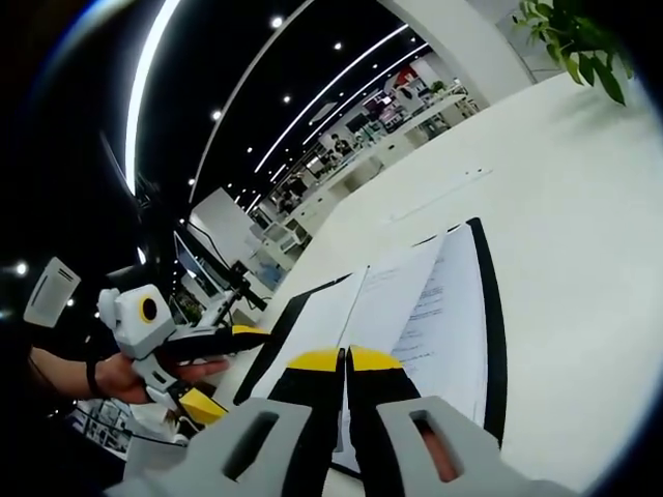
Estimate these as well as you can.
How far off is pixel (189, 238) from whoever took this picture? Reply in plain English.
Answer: Seen from the camera, pixel (189, 238) lies at a depth of 55 centimeters.
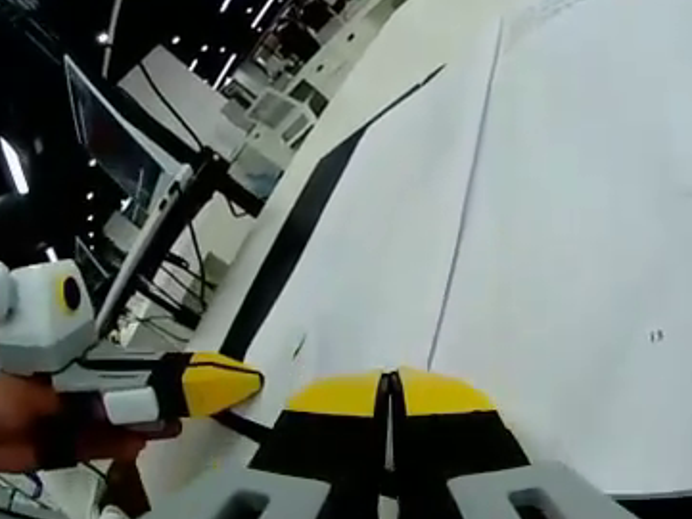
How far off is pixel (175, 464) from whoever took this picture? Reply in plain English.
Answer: Seen from the camera, pixel (175, 464) lies at a depth of 31 centimeters.
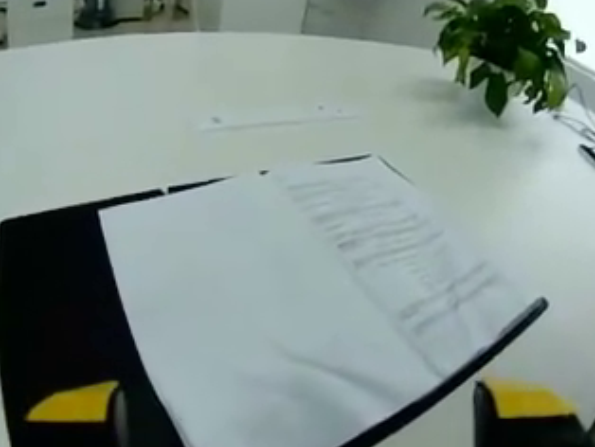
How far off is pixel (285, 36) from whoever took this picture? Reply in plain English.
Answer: Seen from the camera, pixel (285, 36) lies at a depth of 113 centimeters.
